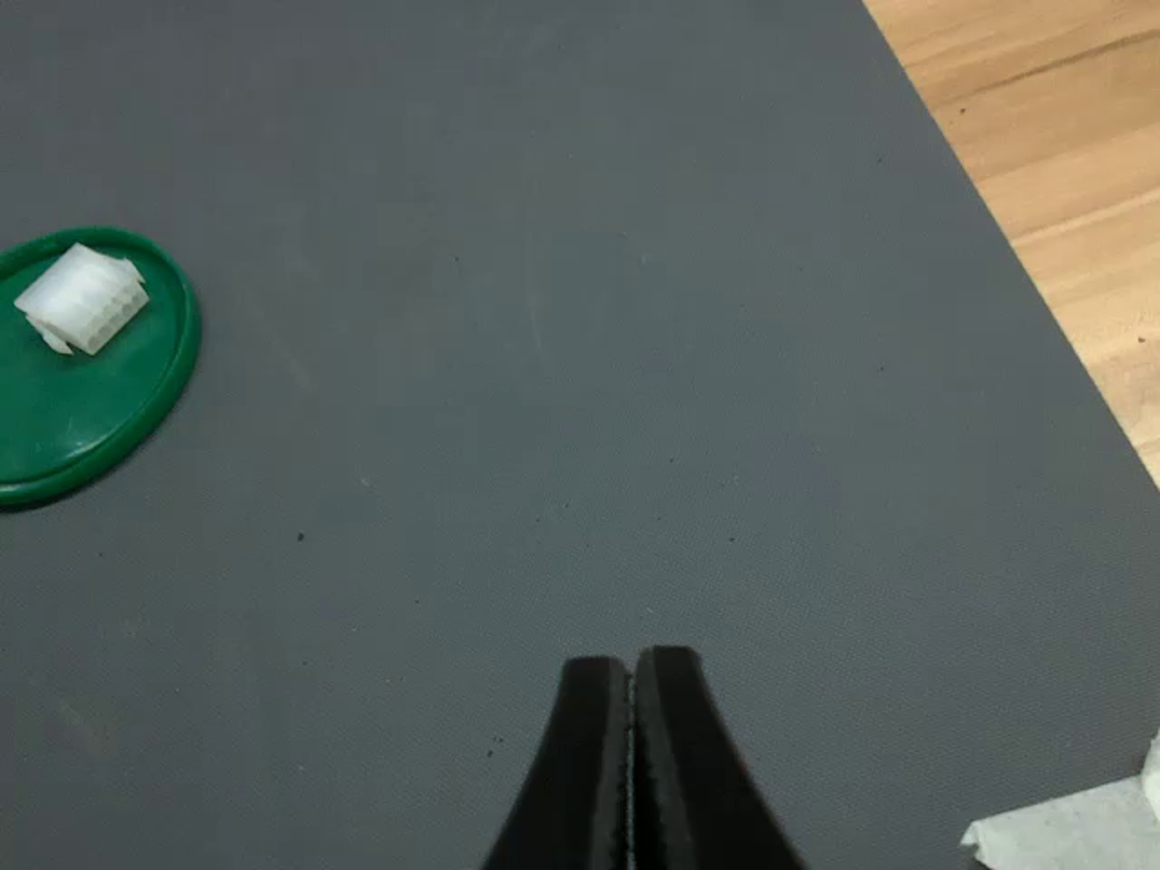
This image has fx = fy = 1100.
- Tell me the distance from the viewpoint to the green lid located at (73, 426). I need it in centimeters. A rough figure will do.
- 29 cm
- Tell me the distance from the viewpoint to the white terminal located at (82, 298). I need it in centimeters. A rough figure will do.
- 30 cm
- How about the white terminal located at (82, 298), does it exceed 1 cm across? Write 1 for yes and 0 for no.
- 1
